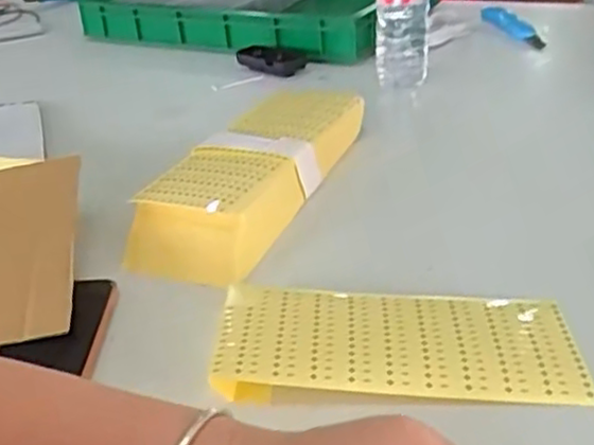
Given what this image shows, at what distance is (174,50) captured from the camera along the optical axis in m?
1.21

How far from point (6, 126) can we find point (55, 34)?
421 millimetres

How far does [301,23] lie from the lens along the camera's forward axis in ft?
3.73

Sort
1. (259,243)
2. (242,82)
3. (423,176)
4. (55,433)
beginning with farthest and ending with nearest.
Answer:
(242,82)
(423,176)
(259,243)
(55,433)

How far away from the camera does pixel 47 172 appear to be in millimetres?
690

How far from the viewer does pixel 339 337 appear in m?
0.53

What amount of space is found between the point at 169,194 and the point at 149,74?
588 mm

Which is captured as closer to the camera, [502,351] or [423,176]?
[502,351]

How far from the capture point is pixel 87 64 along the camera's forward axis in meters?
1.32

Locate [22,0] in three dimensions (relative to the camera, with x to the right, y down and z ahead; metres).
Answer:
(-0.583, -0.473, 1.551)

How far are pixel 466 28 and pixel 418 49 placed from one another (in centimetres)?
21.5

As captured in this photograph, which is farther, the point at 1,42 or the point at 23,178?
the point at 1,42

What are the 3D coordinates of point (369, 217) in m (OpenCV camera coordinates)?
(0.069, -0.004, 0.717)

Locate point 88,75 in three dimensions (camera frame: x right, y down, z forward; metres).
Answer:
(-0.372, -0.262, 1.307)

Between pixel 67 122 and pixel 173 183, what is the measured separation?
1.493ft

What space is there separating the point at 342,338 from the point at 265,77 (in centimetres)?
59.6

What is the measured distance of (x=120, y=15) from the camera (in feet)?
4.08

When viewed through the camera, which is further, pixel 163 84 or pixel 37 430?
pixel 163 84

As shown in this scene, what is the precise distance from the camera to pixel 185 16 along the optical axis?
120.1cm

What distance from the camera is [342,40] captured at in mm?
1090

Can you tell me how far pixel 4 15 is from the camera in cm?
152.2

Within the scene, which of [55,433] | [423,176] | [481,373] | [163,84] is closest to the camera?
[55,433]

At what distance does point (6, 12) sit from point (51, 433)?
1.41 metres
